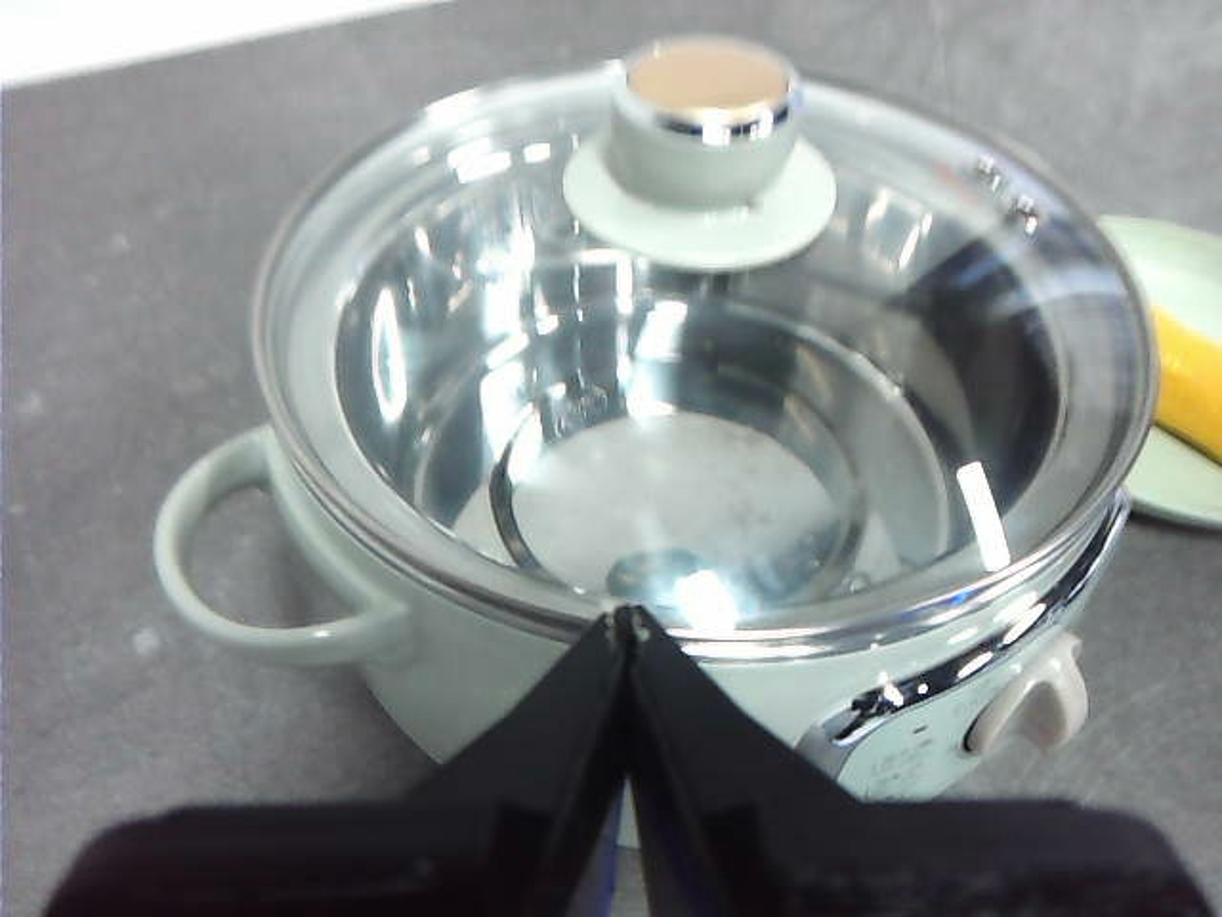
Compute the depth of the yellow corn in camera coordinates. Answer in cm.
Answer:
approximately 38 cm
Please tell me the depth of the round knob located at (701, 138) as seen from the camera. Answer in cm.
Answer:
approximately 19 cm
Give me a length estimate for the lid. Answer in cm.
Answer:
approximately 23 cm
